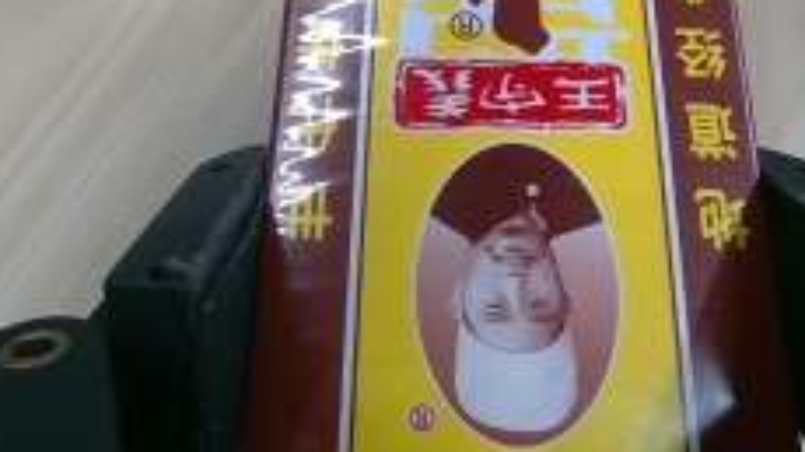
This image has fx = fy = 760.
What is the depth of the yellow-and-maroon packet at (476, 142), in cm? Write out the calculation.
Actual size ≈ 5.2 cm
Endpoints: (274, 141), (753, 145)
Size in pixels = √((753 − 274)² + (145 − 141)²) = 479 px
Distance = focal length × actual size / size in pixels = 760 × 5.2 / 479 = 8.3 cm
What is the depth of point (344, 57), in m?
0.085
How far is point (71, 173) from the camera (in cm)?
16.5
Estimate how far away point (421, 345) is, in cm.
7.4
